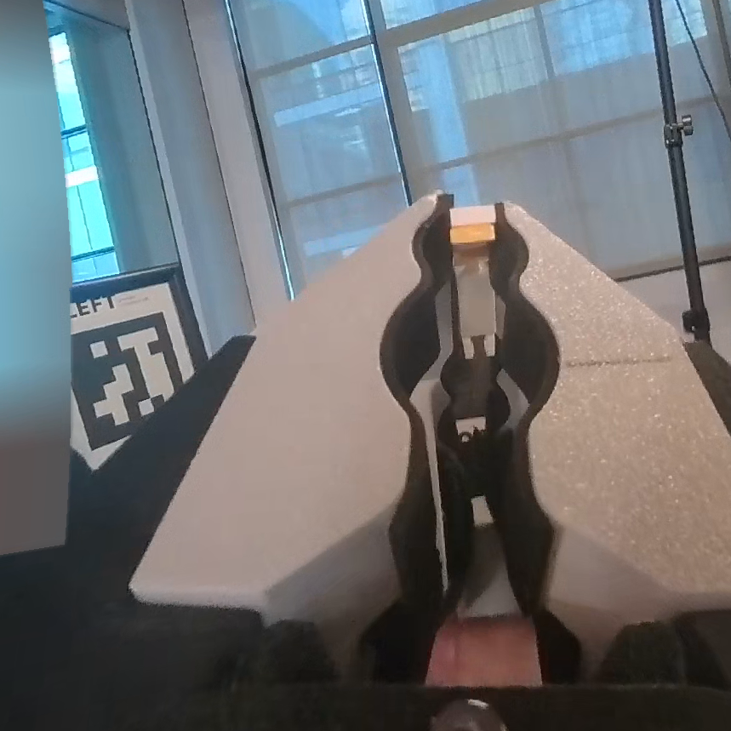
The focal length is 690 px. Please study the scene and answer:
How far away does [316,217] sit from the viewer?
3.420 metres

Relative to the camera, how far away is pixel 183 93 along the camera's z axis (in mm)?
3313

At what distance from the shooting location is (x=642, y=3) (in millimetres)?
2620

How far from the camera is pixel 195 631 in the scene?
0.069 metres

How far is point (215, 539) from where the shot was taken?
7.6cm

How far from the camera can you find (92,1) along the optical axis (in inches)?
116.13

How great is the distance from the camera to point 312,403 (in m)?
0.089

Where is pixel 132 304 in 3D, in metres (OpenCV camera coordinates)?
(-0.312, -0.100, 1.014)

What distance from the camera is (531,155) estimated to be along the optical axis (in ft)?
9.673

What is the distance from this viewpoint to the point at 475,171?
3068 mm
